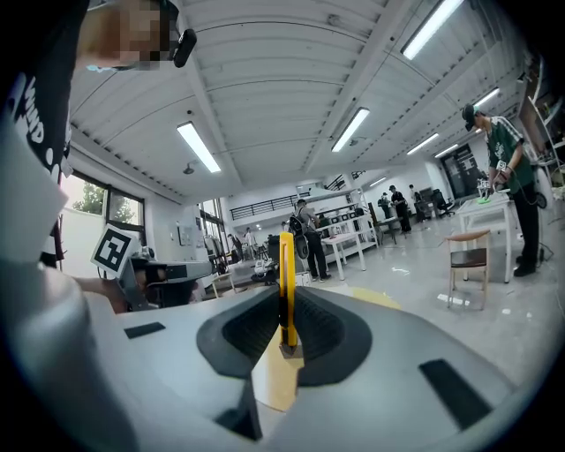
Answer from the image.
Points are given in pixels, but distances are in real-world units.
the point at (379,143) / the point at (306,151) distance: 227 cm
line length the point at (257,102) to the point at (325,282): 326 cm
closer: the point at (170,202) or the point at (174,254): the point at (174,254)
depth reading for the point at (306,151): 311 cm
